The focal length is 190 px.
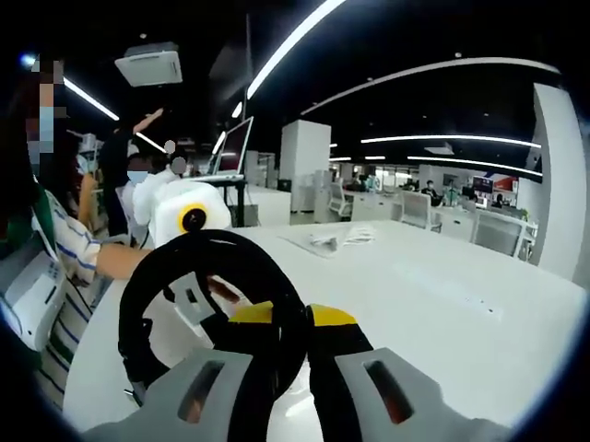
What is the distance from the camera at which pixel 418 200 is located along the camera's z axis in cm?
199.2

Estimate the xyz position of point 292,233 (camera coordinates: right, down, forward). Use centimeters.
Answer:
(-0.7, 4.3, 65.4)

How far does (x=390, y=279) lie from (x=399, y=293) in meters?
0.055

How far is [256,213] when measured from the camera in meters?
2.124

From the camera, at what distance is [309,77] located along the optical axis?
9.099 ft

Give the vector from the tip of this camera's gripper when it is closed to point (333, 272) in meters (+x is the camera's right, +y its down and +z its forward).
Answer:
(0.068, 0.051, 0.260)

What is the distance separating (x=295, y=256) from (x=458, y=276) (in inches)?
16.53

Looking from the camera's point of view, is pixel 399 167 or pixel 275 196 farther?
pixel 399 167

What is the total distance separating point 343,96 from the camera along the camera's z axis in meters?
3.118

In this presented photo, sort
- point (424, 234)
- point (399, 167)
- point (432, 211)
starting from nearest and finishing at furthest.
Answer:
point (424, 234)
point (432, 211)
point (399, 167)

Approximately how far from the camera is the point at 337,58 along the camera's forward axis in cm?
205.8

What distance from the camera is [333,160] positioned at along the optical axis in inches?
218.24

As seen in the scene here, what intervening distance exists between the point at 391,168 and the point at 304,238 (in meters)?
5.275

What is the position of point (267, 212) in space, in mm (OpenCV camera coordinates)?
(-305, -95, 2207)

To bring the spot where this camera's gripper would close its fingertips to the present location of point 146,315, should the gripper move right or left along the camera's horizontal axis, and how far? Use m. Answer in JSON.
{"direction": "left", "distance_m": 0.221}

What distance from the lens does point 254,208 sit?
83.09 inches

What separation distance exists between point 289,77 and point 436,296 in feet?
12.425

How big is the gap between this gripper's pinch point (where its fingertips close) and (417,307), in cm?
24.4

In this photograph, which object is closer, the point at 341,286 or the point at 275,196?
the point at 341,286

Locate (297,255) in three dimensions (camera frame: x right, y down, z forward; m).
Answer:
(0.006, 0.085, 0.469)

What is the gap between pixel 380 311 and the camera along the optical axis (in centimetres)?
25.3

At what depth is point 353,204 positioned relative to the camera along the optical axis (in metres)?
3.116

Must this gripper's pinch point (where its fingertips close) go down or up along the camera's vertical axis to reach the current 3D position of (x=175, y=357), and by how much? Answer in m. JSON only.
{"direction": "down", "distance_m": 0.093}

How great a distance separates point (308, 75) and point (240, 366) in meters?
3.714

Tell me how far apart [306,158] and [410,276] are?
4.863m

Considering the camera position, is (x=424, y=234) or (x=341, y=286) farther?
(x=424, y=234)

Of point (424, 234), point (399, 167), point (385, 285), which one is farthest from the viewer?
point (399, 167)
